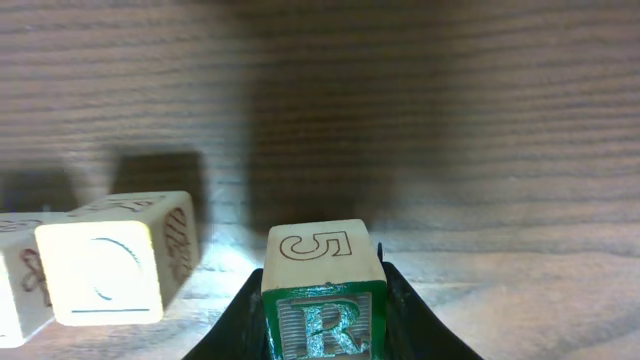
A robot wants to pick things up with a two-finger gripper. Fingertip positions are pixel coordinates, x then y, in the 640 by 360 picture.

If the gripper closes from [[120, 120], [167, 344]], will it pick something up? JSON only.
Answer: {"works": true}

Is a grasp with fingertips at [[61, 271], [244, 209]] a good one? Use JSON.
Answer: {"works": false, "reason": "blocked"}

